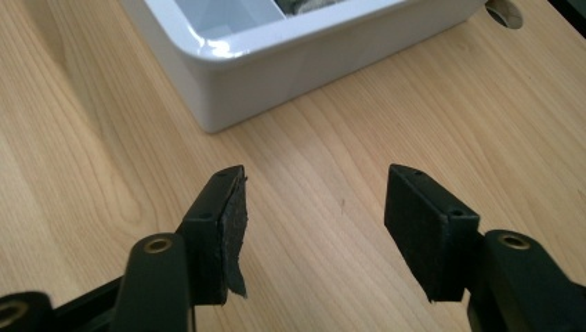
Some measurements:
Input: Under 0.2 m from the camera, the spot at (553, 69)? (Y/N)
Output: N.
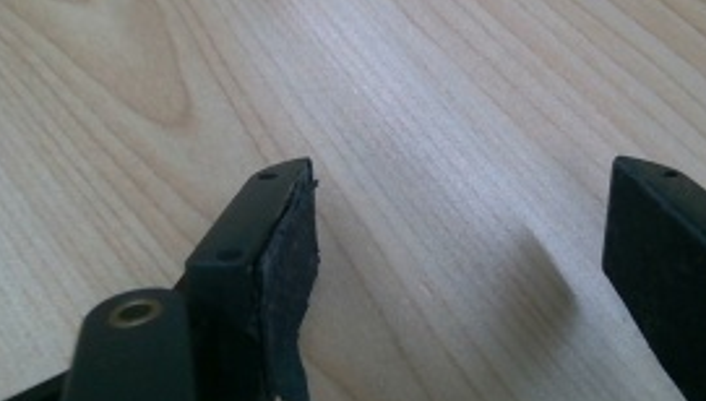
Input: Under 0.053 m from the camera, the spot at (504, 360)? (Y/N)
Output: N.
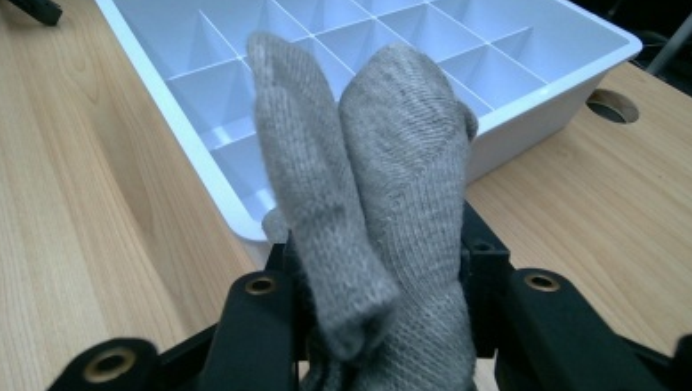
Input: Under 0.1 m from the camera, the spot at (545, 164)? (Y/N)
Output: N.
